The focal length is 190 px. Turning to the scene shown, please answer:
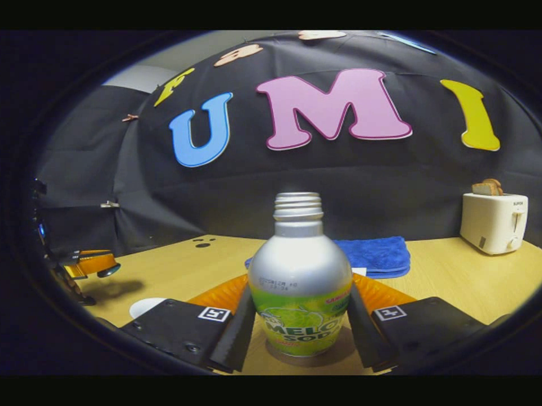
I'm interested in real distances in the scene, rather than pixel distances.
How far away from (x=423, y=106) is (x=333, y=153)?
290mm

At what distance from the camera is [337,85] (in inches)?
13.66

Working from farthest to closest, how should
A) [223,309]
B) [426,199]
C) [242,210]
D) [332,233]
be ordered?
[242,210] > [332,233] > [426,199] > [223,309]

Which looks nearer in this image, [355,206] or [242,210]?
[355,206]

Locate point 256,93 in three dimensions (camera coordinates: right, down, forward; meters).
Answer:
(-0.059, -0.370, 0.445)

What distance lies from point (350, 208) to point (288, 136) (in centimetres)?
26.7

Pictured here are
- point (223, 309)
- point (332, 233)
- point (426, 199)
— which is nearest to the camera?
point (223, 309)

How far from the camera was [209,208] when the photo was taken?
1.991 feet

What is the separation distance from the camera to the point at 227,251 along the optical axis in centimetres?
54.0

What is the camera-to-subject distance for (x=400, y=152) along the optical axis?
326 millimetres

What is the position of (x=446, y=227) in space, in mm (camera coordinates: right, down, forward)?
(466, 73, 304)

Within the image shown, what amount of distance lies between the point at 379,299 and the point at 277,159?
44.4 centimetres

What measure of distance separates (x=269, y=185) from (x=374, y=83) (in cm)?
43.5

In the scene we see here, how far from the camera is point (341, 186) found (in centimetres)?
41.7

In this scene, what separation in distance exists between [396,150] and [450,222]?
0.277m

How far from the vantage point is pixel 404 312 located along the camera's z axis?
0.053m

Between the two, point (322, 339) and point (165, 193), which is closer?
point (322, 339)

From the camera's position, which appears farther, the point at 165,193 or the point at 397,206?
the point at 165,193

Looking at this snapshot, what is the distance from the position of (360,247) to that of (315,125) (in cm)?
36.1

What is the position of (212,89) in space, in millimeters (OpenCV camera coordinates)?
(-225, -442, 479)

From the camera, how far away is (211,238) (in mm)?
704

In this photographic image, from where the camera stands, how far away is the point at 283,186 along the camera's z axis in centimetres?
48.7

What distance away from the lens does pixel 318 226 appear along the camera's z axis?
94 millimetres
